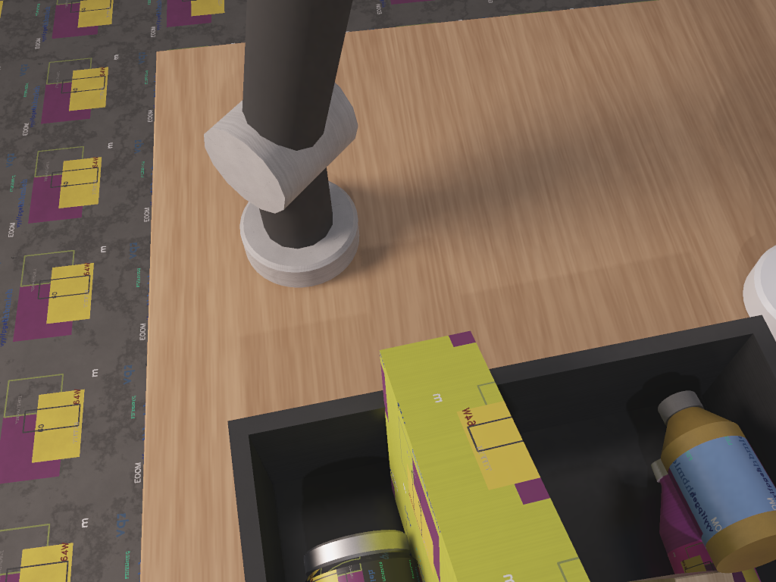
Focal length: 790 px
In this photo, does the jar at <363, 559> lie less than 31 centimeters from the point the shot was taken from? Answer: no
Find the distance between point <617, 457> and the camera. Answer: 65.7 centimeters
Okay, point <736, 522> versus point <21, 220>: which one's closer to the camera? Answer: point <736, 522>
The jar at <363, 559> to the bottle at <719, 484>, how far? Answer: 23.9 centimeters
